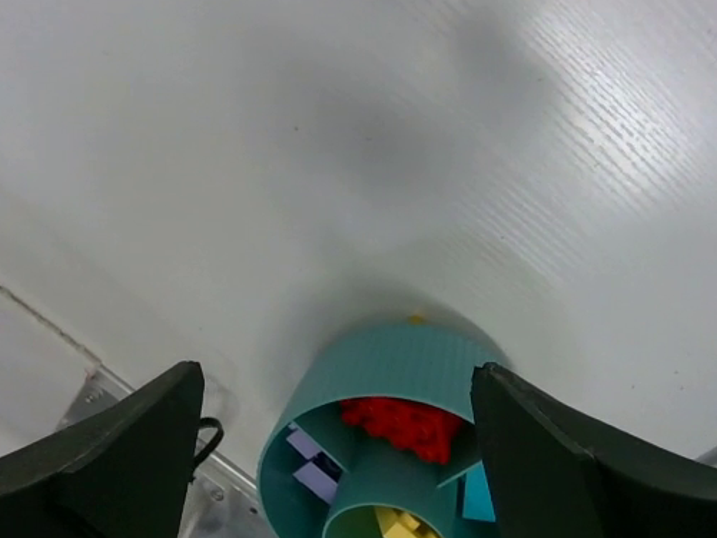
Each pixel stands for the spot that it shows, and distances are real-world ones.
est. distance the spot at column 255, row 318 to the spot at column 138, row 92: 15.3 cm.
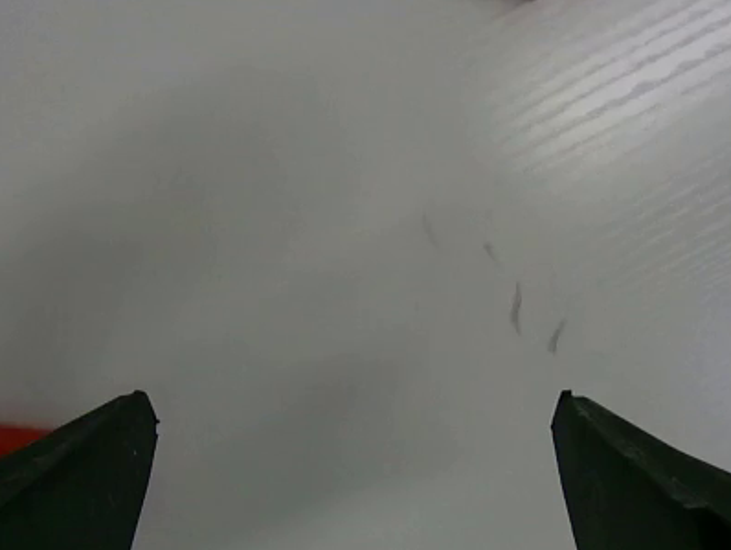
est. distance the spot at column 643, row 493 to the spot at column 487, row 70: 16.9 cm.
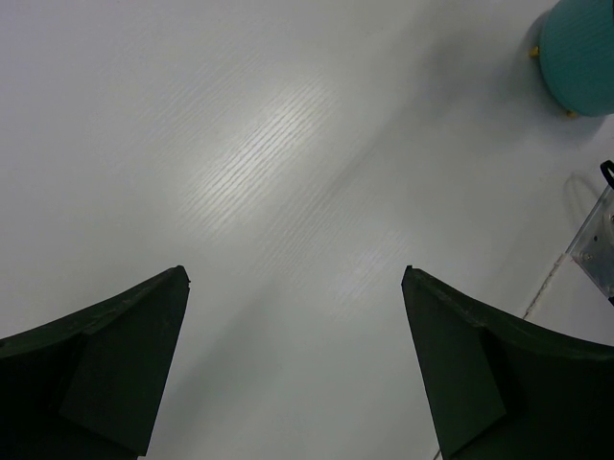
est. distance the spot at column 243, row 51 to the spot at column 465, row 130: 24.4 cm.
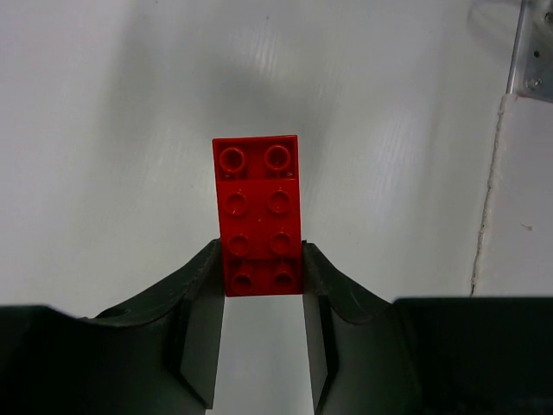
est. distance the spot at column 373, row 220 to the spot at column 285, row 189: 19.9 cm.
